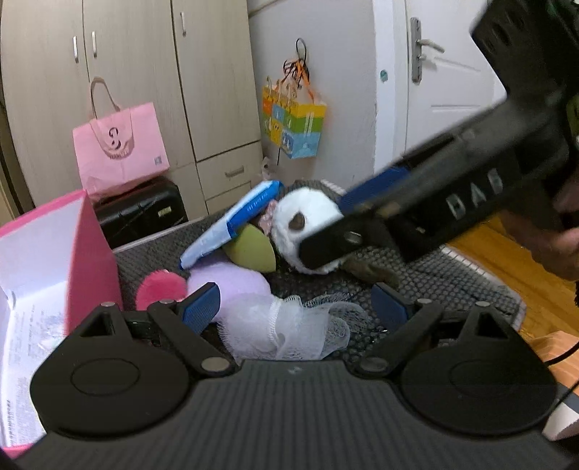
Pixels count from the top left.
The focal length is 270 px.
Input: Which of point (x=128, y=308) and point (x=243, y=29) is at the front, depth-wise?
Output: Point (x=128, y=308) is closer.
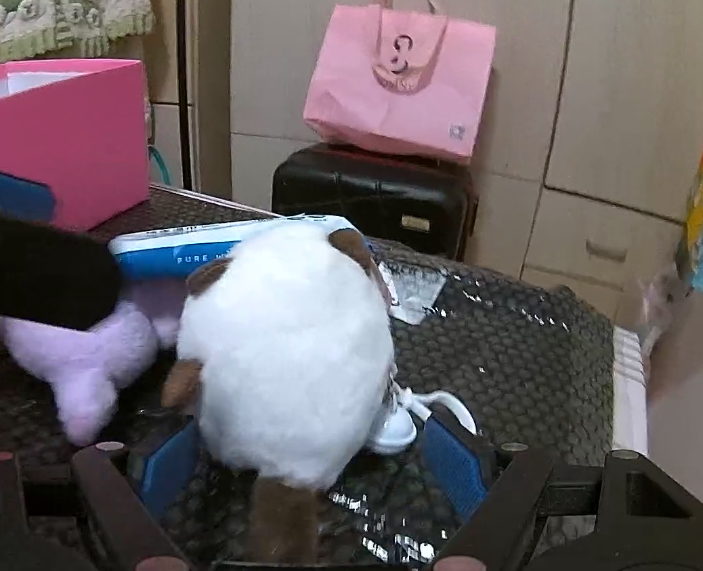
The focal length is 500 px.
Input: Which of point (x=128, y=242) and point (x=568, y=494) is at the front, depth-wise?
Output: Point (x=568, y=494) is closer.
